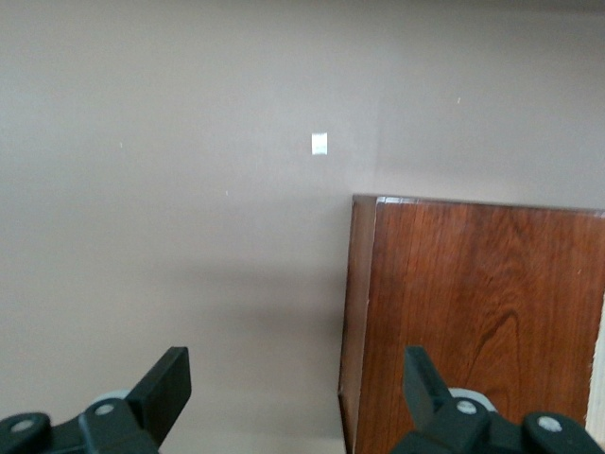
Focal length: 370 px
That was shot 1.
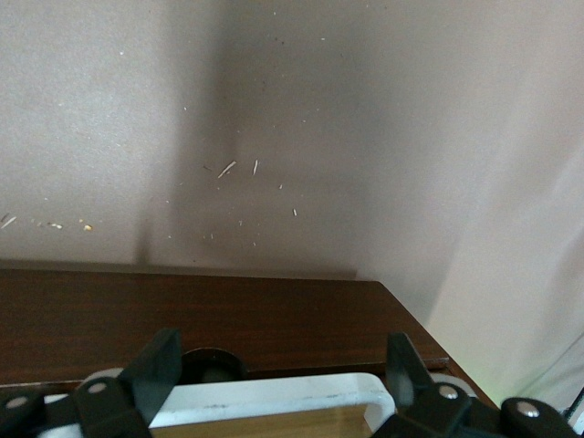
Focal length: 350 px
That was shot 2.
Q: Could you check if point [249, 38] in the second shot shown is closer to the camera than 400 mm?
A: Yes.
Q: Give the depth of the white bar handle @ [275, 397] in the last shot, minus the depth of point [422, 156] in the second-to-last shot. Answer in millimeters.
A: -433 mm.
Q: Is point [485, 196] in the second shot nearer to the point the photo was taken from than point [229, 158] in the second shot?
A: No.
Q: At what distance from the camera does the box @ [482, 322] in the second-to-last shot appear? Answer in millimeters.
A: Roughly 394 mm.
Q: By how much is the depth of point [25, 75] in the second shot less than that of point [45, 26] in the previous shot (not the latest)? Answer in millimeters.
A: 352 mm.
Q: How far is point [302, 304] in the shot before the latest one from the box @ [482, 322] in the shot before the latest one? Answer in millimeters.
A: Roughly 287 mm.
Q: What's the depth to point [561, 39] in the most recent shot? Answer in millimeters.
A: Roughly 296 mm.
